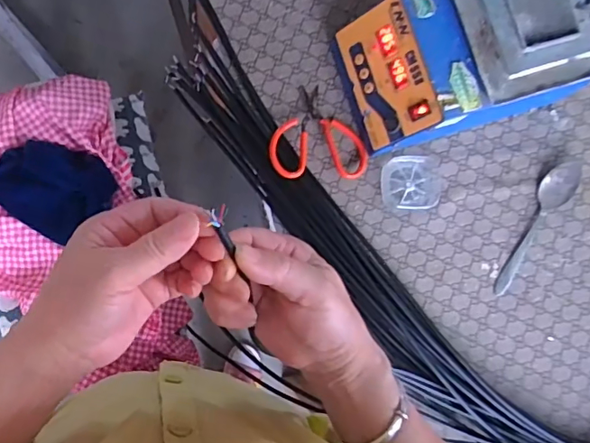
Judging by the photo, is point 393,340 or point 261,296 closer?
point 261,296

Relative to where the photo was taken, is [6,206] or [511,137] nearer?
[6,206]

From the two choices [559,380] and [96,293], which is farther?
[559,380]

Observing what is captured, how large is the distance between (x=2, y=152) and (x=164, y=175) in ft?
2.045

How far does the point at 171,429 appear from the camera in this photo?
11.67 inches

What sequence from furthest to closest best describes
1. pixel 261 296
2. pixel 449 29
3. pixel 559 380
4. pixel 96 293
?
1. pixel 559 380
2. pixel 449 29
3. pixel 261 296
4. pixel 96 293

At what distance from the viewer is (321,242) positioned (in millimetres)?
549

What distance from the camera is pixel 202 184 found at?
1166 millimetres

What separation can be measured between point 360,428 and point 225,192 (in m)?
0.859

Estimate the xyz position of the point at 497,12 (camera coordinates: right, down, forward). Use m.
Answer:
(0.173, -0.184, 0.510)

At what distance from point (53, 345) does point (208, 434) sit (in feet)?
0.364

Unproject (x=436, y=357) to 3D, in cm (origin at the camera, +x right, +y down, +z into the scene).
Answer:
(13.7, 14.0, 54.7)

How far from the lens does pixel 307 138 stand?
0.566 meters

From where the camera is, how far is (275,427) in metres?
0.321

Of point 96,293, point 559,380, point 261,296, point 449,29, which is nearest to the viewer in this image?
point 96,293

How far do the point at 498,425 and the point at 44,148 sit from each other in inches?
22.15

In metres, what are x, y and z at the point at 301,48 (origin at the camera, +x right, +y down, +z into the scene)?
(0.002, -0.187, 0.582)

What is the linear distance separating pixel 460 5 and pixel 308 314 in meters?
0.353

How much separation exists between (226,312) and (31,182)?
1.155 feet

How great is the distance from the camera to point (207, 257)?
286mm

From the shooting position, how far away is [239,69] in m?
0.563

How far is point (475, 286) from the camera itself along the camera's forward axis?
582 millimetres

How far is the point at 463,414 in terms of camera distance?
550 mm
